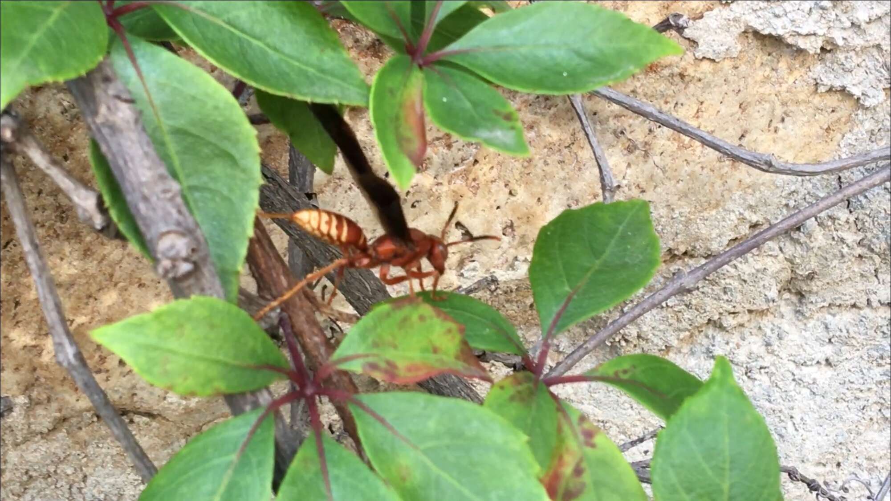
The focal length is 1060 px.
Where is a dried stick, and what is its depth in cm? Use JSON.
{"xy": [160, 210], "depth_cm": 10.1}
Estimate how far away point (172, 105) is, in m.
0.104
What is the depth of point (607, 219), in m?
0.131
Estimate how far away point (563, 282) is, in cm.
13.4
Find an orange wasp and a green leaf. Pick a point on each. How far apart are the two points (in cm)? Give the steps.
Orange wasp: at (352, 234), depth ≈ 12.1 cm
Green leaf: at (199, 148), depth ≈ 10.4 cm
Gap in the image plane ≈ 1.6 cm
Depth gap = 12.1 − 10.4 = 1.7 cm
Total distance = √(gap in the image plane² + depth gap²) = √(1.6² + 1.7²) = 2.3 cm
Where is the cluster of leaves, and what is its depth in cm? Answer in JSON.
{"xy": [461, 430], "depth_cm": 10.9}
